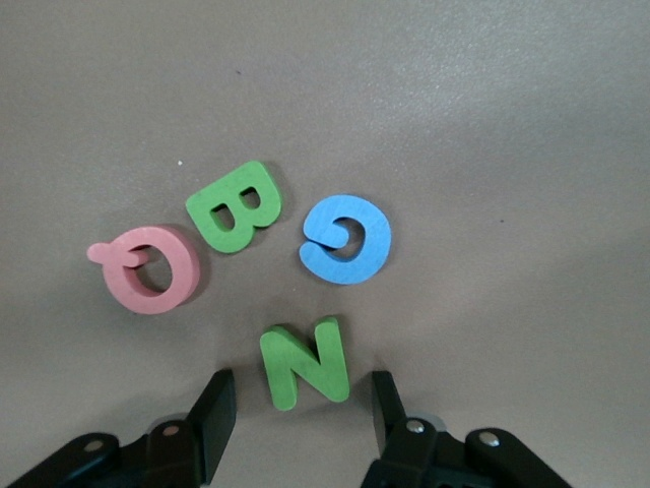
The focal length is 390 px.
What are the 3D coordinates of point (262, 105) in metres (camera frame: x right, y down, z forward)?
(-0.023, -0.050, 0.139)

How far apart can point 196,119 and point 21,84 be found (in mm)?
64

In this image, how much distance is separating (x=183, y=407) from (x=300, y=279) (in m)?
0.07

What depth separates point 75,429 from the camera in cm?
16.1

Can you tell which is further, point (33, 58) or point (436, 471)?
point (33, 58)

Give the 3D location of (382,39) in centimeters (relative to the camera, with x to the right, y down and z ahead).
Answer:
(1.9, -7.1, 13.4)

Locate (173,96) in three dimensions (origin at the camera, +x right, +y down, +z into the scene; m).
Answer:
(-0.055, -0.053, 0.139)

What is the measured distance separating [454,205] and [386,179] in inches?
1.04

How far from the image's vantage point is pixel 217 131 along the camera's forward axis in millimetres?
141

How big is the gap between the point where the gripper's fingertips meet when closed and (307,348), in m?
0.03

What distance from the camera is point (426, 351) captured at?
15.1 cm

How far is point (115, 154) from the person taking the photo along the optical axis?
0.14 metres

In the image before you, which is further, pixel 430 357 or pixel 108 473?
pixel 430 357

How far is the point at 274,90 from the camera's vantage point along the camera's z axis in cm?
13.8

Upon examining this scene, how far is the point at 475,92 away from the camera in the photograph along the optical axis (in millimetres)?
136

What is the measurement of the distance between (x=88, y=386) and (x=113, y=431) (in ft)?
0.07

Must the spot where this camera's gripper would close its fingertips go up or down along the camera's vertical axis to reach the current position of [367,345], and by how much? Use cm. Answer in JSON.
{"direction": "up", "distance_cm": 2.2}

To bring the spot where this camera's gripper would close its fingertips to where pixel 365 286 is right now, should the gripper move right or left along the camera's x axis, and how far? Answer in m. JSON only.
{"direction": "right", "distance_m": 0.025}

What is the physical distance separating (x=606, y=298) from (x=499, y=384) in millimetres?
52

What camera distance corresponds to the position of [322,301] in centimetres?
14.9

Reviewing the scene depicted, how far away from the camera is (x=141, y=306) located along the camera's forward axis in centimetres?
14.2

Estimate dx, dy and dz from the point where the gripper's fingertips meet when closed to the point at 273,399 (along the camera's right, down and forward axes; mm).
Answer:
(-9, -3, -20)

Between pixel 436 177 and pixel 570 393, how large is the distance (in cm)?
10.0

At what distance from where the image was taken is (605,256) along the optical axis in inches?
5.65
